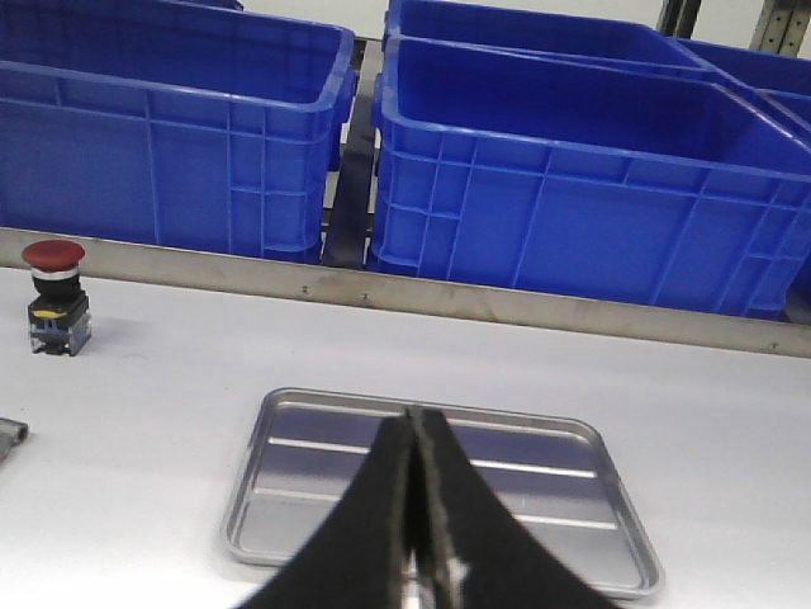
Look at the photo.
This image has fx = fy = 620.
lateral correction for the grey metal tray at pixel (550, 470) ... 0.093 meters right
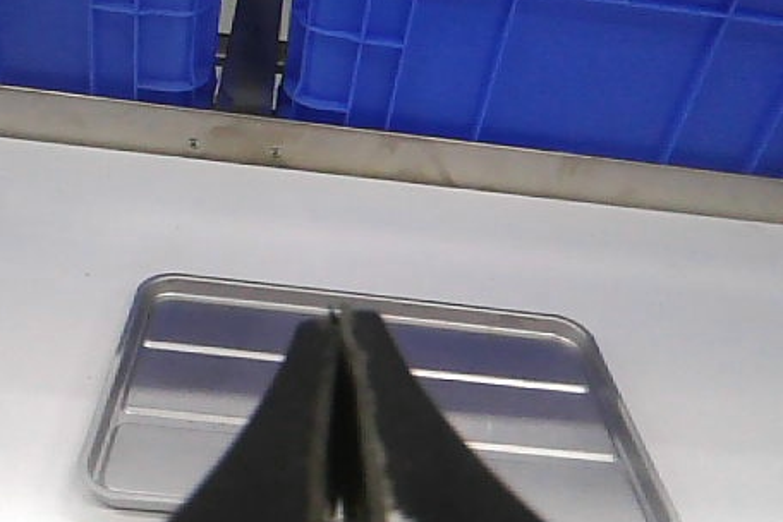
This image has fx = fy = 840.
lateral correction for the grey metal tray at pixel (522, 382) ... 0.092 meters right
